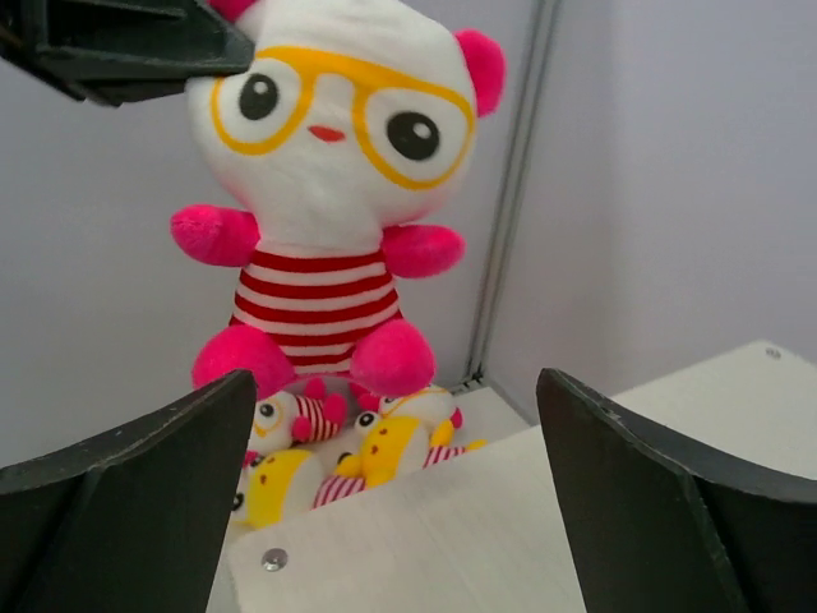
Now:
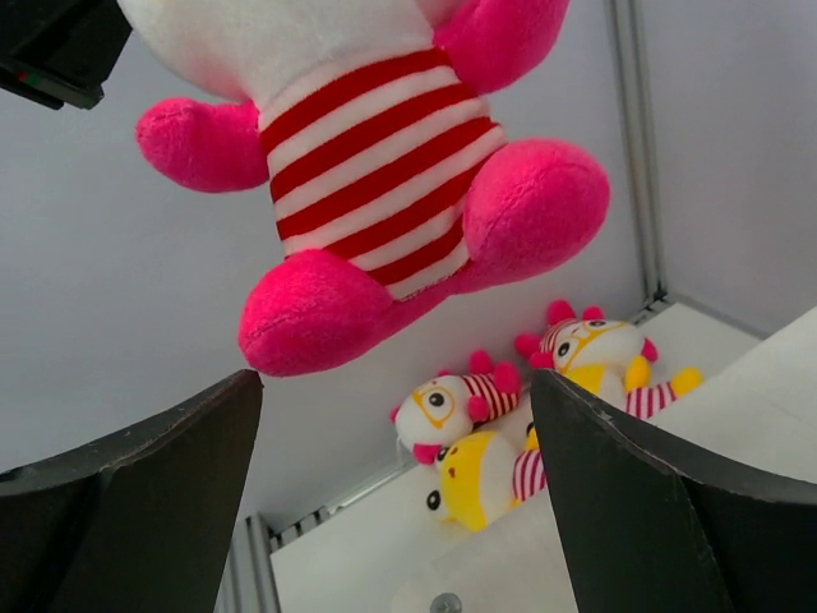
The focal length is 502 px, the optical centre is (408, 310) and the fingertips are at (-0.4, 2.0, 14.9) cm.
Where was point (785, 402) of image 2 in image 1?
[532, 468]
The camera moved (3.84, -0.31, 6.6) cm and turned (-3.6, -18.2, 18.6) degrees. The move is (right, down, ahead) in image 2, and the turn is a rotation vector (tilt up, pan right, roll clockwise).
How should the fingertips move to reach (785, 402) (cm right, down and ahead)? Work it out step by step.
In image 1: (532, 468)
Lens distortion: small
Corrected for the turn = (532, 468) rotated by (3.6, 18.2, -18.6) degrees = (765, 374)
Disparity in y = 374 − 402 = -28 px
Pixels from centre = 374 − 310 = 64 px
Depth = (focal length × move down − pixels from centre × move ahead) / disparity = (502 × (-0.31) − 64 × 6.6) / (-28) = (-155.62 − 422.4) / (-28) = -578.02 / (-28) = 20.6 cm
Right of the camera ≈ 15.7 cm
Down from the camera ≈ 3.8 cm
Offset = (right, down, depth) − fingertips = (15.7, 3.8, 20.6) − (-0.4, 2.0, 14.9) = (16.1, 1.8, 5.7) cm
Between the fingers? no
